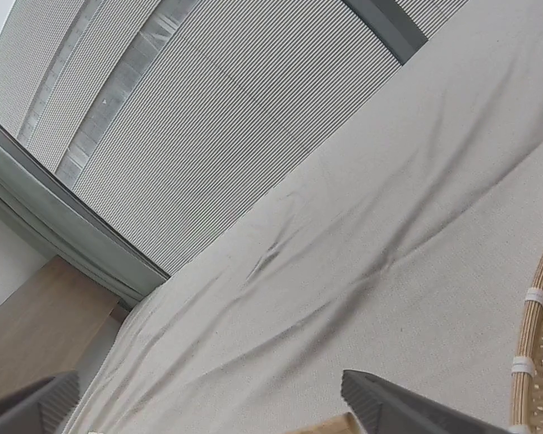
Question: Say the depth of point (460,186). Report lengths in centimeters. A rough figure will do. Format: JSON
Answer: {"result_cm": 32}

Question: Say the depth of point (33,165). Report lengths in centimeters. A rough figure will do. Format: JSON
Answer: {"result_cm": 109}

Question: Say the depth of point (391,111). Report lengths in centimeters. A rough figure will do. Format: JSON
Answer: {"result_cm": 65}

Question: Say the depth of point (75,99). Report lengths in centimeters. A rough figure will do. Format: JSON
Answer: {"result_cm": 101}

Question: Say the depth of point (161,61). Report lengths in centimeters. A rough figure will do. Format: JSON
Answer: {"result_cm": 96}

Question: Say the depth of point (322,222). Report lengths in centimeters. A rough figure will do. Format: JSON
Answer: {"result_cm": 53}

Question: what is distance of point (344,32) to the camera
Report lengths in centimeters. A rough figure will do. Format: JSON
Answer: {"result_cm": 93}

